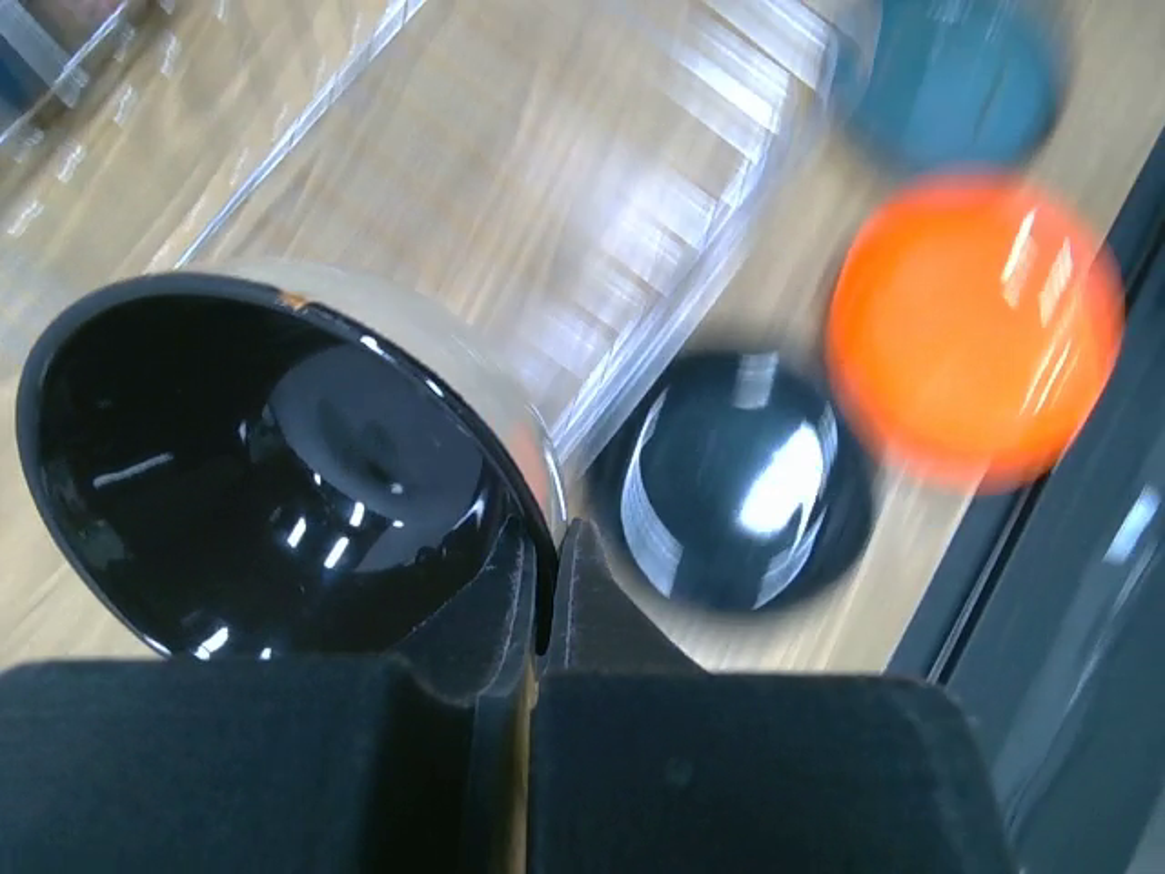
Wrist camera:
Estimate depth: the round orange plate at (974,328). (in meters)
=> The camera is 0.384 meters from the round orange plate at (974,328).
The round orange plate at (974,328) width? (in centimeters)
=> About 15.3 centimeters.
